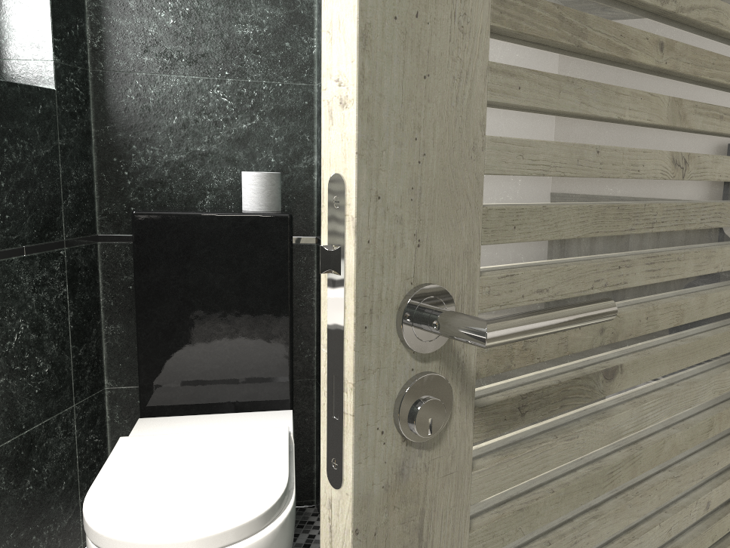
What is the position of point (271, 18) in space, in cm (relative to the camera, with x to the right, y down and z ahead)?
(-32, -89, 237)

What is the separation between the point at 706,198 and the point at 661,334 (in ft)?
0.69

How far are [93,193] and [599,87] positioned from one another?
208 centimetres

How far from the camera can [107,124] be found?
2.38m

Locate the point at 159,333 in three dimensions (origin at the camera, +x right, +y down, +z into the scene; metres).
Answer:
(-0.66, 0.19, 2.27)

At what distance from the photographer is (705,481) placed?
3.31 ft

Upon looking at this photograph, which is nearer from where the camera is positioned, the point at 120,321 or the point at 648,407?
the point at 648,407

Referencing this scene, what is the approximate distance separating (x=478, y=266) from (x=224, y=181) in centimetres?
196

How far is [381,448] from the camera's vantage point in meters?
0.57

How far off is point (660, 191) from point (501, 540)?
48cm

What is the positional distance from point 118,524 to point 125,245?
3.73 feet

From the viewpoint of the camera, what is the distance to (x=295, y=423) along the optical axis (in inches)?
103

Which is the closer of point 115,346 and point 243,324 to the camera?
point 243,324

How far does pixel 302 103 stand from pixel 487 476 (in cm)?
198

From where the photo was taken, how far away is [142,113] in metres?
2.38

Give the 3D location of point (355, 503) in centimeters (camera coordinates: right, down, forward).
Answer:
(-1, 19, 57)

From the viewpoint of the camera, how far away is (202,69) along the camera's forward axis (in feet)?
7.80

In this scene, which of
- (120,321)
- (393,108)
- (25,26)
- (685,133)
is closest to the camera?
(393,108)

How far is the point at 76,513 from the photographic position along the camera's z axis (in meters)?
2.40

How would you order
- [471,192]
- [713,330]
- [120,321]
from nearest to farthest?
[471,192]
[713,330]
[120,321]

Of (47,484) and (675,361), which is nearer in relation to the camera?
(675,361)

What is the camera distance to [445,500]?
0.63m

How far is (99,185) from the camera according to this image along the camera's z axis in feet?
7.90
